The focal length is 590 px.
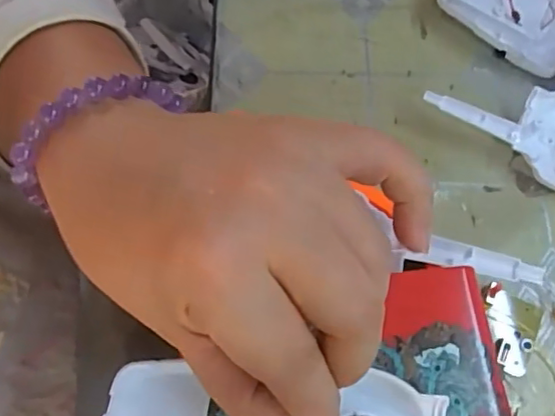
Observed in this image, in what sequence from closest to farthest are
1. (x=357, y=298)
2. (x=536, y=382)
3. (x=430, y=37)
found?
(x=357, y=298) < (x=536, y=382) < (x=430, y=37)

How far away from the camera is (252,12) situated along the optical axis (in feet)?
1.34

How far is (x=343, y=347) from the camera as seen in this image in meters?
0.16

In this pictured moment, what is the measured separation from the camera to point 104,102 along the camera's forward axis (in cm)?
20.6

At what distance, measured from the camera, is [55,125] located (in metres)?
0.20

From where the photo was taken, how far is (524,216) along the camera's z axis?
13.26 inches

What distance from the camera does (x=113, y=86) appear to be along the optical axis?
0.21m

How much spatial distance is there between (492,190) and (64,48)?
0.25 metres

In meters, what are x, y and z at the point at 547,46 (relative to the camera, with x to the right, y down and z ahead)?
(0.186, -0.111, 0.390)

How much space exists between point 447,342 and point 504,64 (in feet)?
0.80

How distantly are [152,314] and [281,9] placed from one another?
0.29 meters

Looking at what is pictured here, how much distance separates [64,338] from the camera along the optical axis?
32.0cm

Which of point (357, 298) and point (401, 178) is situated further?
point (401, 178)

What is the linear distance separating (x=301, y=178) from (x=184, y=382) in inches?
3.64

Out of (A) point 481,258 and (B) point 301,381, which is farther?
(A) point 481,258

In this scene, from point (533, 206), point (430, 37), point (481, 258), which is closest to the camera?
point (481, 258)

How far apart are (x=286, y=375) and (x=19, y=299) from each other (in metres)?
0.19

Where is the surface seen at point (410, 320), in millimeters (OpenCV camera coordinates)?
(51, 43, 220)

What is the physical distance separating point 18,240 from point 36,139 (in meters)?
0.14

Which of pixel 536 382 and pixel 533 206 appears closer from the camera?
pixel 536 382

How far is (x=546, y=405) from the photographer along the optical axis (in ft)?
0.96

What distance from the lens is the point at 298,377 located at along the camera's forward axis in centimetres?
16.1

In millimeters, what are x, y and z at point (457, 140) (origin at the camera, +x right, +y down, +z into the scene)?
(114, -43, 364)
